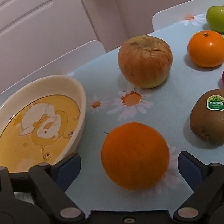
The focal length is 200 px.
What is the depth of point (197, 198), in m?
0.069
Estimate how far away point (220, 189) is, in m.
0.075
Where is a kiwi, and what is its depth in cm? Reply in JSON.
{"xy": [214, 116], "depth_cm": 16.7}
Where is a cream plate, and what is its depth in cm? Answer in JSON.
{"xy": [31, 123], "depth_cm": 28.4}
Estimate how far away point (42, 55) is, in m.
1.131
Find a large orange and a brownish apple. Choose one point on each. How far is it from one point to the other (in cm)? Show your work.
Large orange: at (135, 155), depth ≈ 15.6 cm
Brownish apple: at (145, 61), depth ≈ 22.4 cm
Gap across the image ≈ 9.3 cm
Depth gap = 22.4 - 15.6 = 6.8 cm
Total distance = √(gap across the image² + depth gap²) = √(9.3² + 6.8²) = 11.5 cm
